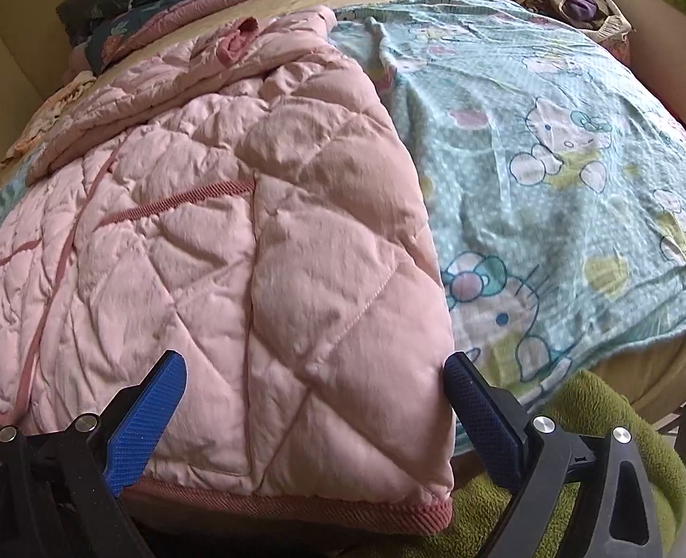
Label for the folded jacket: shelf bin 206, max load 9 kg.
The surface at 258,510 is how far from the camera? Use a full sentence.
The surface at 258,510 has a depth from the camera of 108 millimeters.
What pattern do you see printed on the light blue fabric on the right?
It has cartoon cats with bows and small white dots printed on it.
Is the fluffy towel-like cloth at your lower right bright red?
No, it's green.
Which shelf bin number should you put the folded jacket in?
The folded jacket should go in shelf bin 206.
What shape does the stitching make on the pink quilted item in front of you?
Diamond shapes
